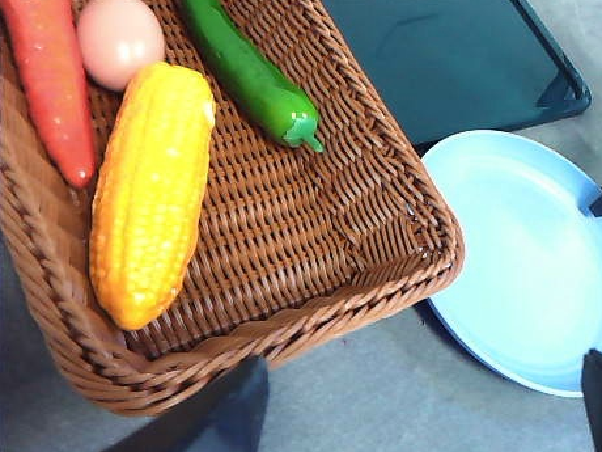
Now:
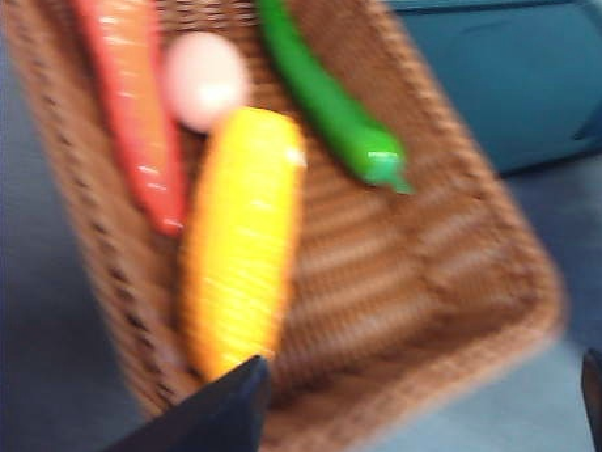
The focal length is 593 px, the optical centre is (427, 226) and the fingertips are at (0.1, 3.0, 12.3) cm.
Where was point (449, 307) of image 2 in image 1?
[362, 261]
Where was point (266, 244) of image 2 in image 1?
[176, 190]
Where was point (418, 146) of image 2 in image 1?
[334, 109]
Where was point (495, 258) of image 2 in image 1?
[405, 213]
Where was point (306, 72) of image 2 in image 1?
[225, 36]
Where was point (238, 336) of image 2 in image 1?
[149, 276]
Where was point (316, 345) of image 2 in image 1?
[230, 296]
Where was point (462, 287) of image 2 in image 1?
[374, 242]
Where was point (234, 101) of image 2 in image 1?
[151, 61]
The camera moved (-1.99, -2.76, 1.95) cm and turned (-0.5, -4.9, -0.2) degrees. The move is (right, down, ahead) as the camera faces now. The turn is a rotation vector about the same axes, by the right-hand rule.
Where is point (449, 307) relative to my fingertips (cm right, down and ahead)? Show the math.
Match in image 1: (362, 261)
Lens distortion: small
Corrected for the turn = (362, 261) rotated by (0.5, 4.9, 0.2) degrees = (413, 255)
Parallax in y = 255 - 307 = -52 px
Pixels from centre = 255 - 226 = 29 px
Depth = (focal length * move down - pixels from centre * move ahead) / parallax = (593 * (-2.76) - 29 * 1.95) / (-52) = (-1636.68 - 56.55) / (-52) = -1693.23 / (-52) = 32.6 cm
Right of the camera = (x - centre x) * depth / focal length = (449 - 427) * 32.6 / 593 = 1.2 cm
Down from the camera = (y - centre y) * depth / focal length = (307 - 226) * 32.6 / 593 = 4.5 cm
From the fingertips = (right, down, depth) - fingertips = (1.2, 4.5, 32.6) - (0.1, 3.0, 12.3) = (1.1, 1.5, 20.3) cm
Between the fingers? no
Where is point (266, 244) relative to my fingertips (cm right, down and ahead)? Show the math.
Match in image 1: (176, 190)
Lens distortion: small
Corrected for the turn = (176, 190) rotated by (0.5, 4.9, 0.2) degrees = (234, 185)
Parallax in y = 185 - 244 = -59 px
Pixels from centre = 185 - 226 = -41 px
Depth = (focal length * move down - pixels from centre * move ahead) / parallax = (593 * (-2.76) - (-41) * 1.95) / (-59) = (-1636.68 - (-79.95)) / (-59) = -1556.73 / (-59) = 26.4 cm
Right of the camera = (x - centre x) * depth / focal length = (266 - 427) * 26.4 / 593 = -7.2 cm
Down from the camera = (y - centre y) * depth / focal length = (244 - 226) * 26.4 / 593 = 0.8 cm
From the fingertips = (right, down, depth) - fingertips = (-7.2, 0.8, 26.4) - (0.1, 3.0, 12.3) = (-7.3, -2.2, 14.1) cm
Between the fingers? no
